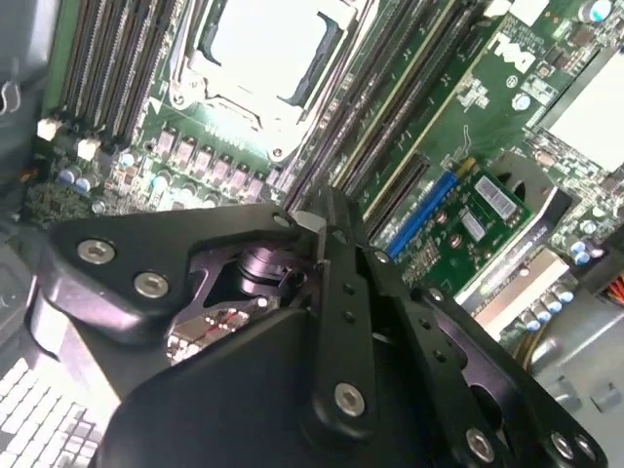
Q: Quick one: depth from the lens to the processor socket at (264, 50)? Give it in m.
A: 0.175 m.
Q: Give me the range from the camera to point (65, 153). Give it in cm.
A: 21.1 cm.
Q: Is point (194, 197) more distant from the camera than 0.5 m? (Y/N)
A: N.
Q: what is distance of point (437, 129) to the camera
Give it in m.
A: 0.197 m.
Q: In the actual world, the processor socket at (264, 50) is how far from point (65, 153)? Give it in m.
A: 0.126 m.
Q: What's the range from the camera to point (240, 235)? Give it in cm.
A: 10.2 cm.
